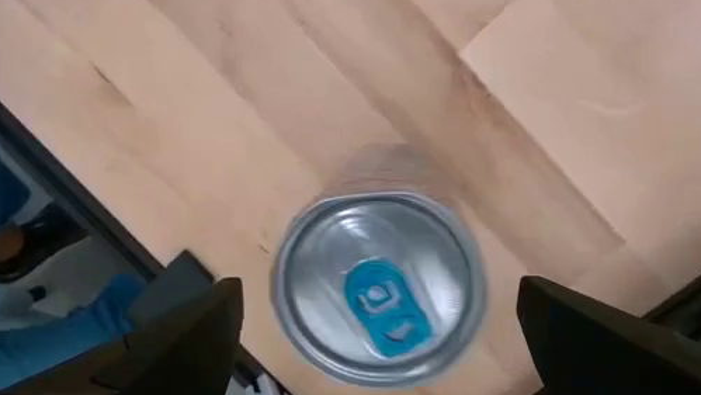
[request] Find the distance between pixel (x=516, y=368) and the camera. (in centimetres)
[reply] 23.4 cm
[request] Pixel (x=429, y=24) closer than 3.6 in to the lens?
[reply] no
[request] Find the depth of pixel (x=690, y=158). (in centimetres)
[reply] 20.8 cm
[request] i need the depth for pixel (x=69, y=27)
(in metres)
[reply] 0.238 m
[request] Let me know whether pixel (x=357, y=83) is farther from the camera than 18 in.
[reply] no
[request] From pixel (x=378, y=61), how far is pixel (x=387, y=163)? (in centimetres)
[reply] 4.9 cm
